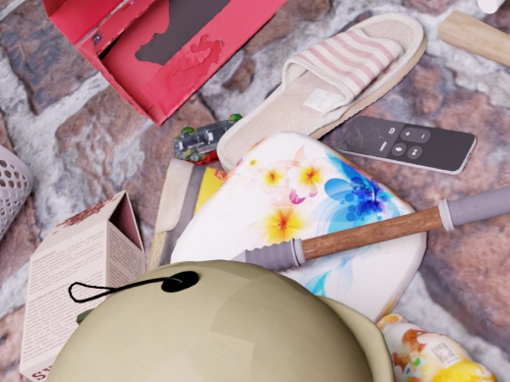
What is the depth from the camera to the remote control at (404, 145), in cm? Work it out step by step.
Edges: (338, 133), (470, 155)
Real size across the view ≈ 13.1 cm
Apparent size = √((470 - 338)² + (155 - 133)²) = 134 px
Focal length ≈ 900 px
Distance = focal length × real size / apparent size = 900 × 13.1 / 134 = 88.0 cm
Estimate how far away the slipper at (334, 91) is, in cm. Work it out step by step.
Edges: (217, 154), (419, 23)
Real size across the view ≈ 25.5 cm
Apparent size = √((419 - 217)² + (154 - 23)²) = 241 px
Distance = focal length × real size / apparent size = 900 × 25.5 / 241 = 95.2 cm
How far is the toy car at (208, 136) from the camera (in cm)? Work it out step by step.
Edges: (176, 136), (240, 118)
Real size across the view ≈ 7.4 cm
Apparent size = √((240 - 176)² + (136 - 118)²) = 66 px
Distance = focal length × real size / apparent size = 900 × 7.4 / 66 = 100.9 cm
